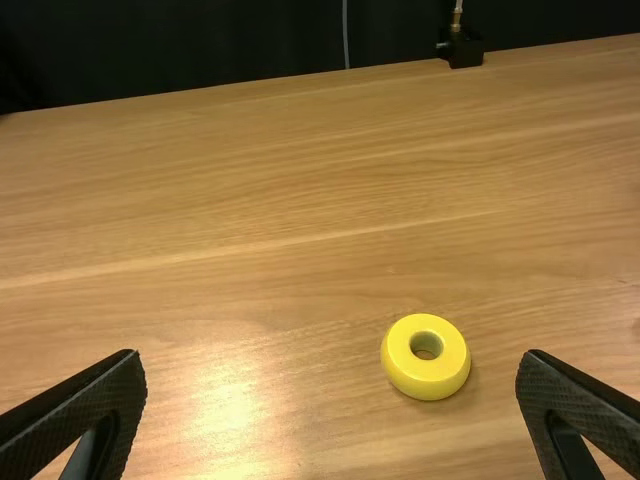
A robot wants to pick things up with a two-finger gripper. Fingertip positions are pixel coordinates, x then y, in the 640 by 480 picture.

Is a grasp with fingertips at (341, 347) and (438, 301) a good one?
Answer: No

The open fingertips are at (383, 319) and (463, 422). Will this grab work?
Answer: Yes

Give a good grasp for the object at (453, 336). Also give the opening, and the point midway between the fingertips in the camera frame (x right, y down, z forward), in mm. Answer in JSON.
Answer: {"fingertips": [[363, 348], [488, 381]], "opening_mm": 70, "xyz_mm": [56, 71, 220]}

